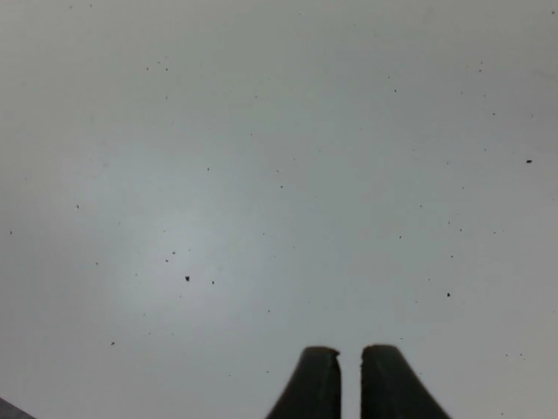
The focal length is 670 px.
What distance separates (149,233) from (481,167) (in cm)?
15.3

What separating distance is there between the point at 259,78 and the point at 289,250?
0.085 metres

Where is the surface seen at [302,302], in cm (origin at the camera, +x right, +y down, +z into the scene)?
(1.0, 4.0, 28.7)

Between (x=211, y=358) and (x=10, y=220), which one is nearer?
(x=211, y=358)

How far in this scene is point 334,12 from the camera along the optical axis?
315 millimetres

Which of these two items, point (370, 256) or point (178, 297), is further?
point (178, 297)

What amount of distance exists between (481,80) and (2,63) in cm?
24.9

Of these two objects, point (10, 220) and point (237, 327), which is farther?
point (10, 220)

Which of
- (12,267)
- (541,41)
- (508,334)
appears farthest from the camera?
(12,267)

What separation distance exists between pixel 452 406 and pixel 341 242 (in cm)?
8.0

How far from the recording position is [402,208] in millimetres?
282

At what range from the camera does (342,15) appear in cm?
31.3

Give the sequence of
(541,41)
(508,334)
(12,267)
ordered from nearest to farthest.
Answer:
(508,334) < (541,41) < (12,267)

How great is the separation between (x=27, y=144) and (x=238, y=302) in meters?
0.143

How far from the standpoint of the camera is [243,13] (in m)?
0.331

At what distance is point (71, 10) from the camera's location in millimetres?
365

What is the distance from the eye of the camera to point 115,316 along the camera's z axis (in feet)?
1.032

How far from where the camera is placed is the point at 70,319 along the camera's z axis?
322mm

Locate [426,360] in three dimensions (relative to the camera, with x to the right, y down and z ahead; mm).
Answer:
(59, 60, 265)

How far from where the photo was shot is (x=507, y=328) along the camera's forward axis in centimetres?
25.8

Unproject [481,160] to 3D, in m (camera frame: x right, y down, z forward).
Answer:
(0.084, -0.020, 0.276)

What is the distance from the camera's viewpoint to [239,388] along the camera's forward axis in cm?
28.8

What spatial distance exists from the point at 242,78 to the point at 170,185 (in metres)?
0.061
